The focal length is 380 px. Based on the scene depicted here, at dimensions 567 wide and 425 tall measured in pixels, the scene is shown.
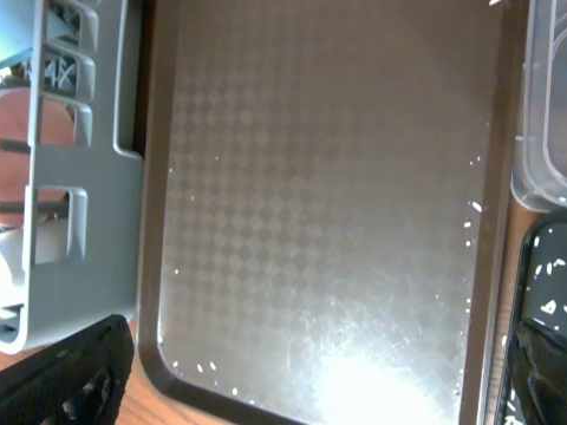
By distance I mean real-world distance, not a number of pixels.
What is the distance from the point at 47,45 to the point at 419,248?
315 millimetres

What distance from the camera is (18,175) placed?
0.328m

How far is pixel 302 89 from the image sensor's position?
0.300 m

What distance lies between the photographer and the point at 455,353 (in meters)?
0.248

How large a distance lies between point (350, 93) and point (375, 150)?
47 mm

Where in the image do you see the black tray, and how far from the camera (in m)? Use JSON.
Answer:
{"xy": [538, 253], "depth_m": 0.225}

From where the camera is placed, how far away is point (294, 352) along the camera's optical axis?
12.13 inches

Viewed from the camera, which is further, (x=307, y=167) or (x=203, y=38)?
(x=203, y=38)

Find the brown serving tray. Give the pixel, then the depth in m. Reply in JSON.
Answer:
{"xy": [319, 177], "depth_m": 0.295}

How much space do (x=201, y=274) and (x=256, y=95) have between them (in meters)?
0.165

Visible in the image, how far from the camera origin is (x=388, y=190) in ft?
0.885

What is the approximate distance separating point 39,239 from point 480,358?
1.114 feet

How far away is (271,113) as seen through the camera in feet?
1.033

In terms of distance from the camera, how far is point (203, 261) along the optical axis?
35.0cm

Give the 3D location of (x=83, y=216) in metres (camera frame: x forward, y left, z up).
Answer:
(0.340, 0.169, -0.003)

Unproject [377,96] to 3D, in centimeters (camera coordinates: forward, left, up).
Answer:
(27.2, -6.8, 8.4)

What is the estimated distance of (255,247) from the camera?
32.4cm

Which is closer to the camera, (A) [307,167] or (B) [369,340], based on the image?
(B) [369,340]

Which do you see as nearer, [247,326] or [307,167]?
[307,167]
